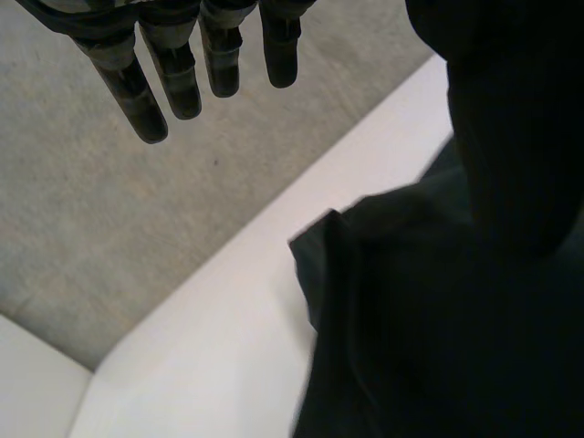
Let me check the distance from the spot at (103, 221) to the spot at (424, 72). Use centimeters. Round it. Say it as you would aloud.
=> Fifty-one centimetres
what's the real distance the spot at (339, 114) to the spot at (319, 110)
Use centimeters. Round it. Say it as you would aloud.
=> Three centimetres
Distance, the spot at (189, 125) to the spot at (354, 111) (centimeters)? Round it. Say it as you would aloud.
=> Twenty-five centimetres
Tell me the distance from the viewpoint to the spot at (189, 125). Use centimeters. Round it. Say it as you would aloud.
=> Fifty centimetres
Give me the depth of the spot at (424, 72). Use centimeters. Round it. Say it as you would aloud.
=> Fifty-three centimetres
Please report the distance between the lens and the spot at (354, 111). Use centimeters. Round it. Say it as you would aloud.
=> Fifty-five centimetres
